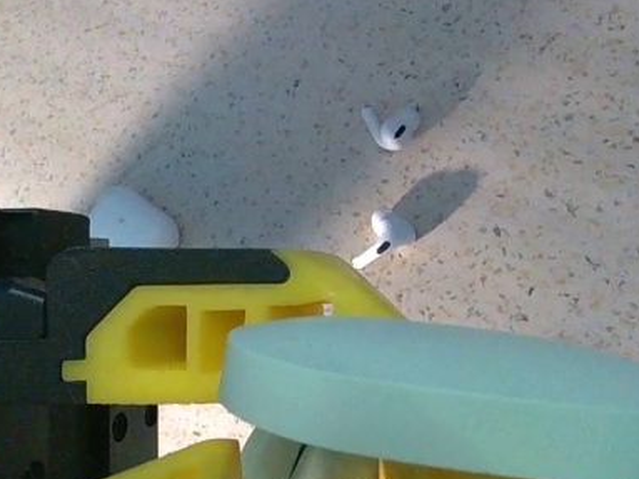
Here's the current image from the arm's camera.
From the camera's viewpoint, the farther of the spot at 40,311 and the spot at 287,114 is the spot at 287,114.
The spot at 49,469 appears at a camera distance of 12.6 cm.
Checking the spot at 189,309 against the spot at 164,451, the one with less depth is the spot at 189,309.
From the viewpoint of this photo, the spot at 337,127 is 33.3 cm away.
